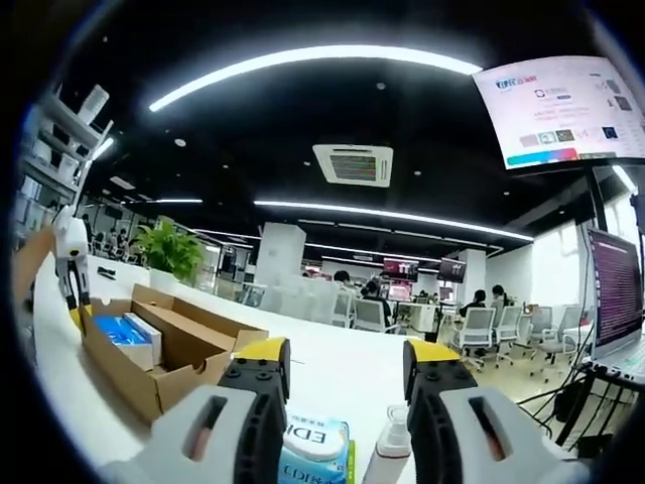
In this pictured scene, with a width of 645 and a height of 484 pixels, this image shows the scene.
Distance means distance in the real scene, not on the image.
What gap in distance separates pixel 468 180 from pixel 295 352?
3114 mm

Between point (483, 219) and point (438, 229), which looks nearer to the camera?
point (483, 219)

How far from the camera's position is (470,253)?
15.889ft

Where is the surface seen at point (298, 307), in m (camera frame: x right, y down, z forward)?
(-0.245, 0.368, 1.226)

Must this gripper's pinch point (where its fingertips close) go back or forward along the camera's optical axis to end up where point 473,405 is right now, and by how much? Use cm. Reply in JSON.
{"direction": "back", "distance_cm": 8.4}

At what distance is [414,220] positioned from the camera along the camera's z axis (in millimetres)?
4175

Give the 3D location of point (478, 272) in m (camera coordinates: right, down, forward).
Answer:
(3.662, 0.712, 4.747)

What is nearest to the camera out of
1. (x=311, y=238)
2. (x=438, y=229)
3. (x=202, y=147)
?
(x=202, y=147)

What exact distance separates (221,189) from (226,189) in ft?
0.445

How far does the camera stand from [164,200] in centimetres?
436.7

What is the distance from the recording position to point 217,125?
2.153 meters

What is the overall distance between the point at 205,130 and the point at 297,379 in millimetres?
3213

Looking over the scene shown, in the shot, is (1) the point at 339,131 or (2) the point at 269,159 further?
(2) the point at 269,159

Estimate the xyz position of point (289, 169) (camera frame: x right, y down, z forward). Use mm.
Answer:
(-776, -1180, 3096)

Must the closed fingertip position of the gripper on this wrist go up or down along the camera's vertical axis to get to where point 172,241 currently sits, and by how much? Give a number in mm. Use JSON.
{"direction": "up", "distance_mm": 74}

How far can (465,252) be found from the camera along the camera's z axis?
490.6cm

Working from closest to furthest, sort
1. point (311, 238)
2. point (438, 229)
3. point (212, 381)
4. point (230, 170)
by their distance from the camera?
point (212, 381) < point (230, 170) < point (438, 229) < point (311, 238)

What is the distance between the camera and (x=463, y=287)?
15.515 ft

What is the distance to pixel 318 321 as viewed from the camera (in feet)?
3.812

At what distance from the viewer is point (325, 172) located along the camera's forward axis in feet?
9.487

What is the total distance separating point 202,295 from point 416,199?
3.334 m

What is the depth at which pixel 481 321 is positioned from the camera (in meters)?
2.286

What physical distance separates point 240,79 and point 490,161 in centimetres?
310.3

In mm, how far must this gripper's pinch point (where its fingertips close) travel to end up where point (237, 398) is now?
88

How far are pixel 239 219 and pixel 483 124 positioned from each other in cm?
537.4

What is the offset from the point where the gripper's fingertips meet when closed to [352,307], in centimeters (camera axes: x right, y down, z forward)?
(14.9, 72.7, 251.7)

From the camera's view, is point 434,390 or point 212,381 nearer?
point 434,390
